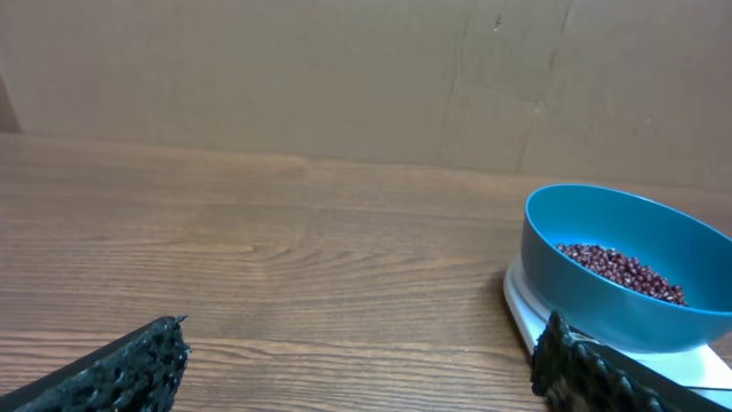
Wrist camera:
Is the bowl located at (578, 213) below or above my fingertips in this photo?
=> Above
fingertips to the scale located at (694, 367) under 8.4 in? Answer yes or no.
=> No
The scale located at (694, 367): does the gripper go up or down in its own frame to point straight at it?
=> Down
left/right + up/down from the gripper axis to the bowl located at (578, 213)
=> Right: 8.3 in; down: 3.8 in
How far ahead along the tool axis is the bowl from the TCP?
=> 10.2 in
